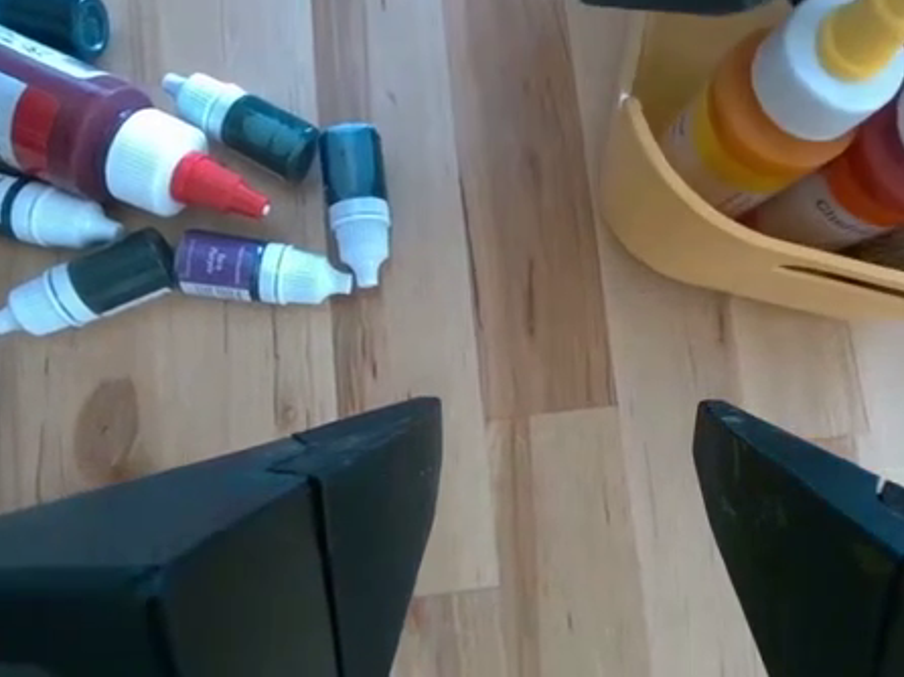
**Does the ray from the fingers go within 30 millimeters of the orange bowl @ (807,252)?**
No.

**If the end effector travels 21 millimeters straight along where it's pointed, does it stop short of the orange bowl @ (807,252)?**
Yes.

